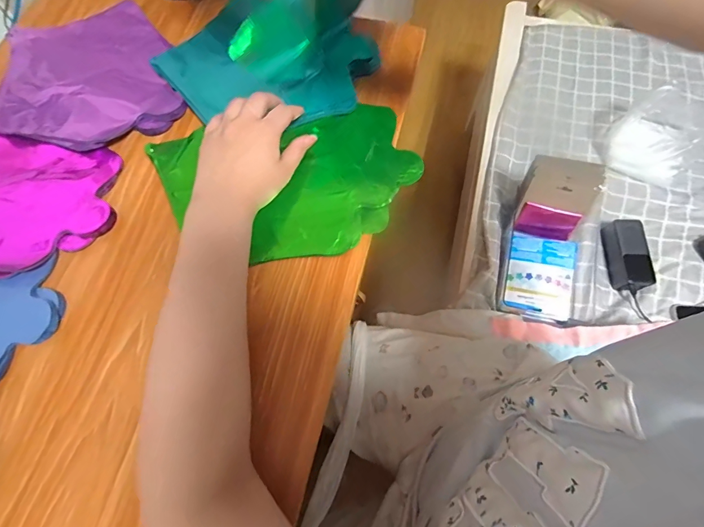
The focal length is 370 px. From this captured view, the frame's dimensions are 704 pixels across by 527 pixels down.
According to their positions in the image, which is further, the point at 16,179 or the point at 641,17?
the point at 16,179

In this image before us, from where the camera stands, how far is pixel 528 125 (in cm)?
83.4

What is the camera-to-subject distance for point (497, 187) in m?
0.782

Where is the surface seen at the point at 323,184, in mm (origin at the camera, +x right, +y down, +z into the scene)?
(-31, -87, 409)

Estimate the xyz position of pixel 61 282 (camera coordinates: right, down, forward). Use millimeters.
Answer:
(-301, 20, 390)

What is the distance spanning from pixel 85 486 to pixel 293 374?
0.659 ft

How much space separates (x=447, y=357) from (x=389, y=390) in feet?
0.325

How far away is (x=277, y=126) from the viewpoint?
0.368 metres

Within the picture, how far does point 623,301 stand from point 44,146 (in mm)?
938

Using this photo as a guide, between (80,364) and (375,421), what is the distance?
1.181ft

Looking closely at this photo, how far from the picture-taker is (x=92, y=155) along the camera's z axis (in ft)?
1.433

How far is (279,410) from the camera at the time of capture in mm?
338

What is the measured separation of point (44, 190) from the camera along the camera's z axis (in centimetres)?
42.2

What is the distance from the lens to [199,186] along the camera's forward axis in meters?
0.337

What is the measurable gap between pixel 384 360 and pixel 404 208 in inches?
36.58

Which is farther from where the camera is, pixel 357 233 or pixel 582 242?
pixel 582 242

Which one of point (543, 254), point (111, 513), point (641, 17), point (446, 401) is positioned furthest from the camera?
point (543, 254)

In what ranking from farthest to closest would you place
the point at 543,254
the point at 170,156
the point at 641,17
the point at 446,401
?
the point at 543,254 → the point at 446,401 → the point at 170,156 → the point at 641,17

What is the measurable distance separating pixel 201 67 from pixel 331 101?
17.3cm

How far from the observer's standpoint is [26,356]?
1.200 ft

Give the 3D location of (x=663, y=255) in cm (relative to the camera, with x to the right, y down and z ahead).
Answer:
(61.5, -1.6, 73.4)

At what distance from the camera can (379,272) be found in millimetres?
1346

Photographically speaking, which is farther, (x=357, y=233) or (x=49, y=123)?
(x=49, y=123)
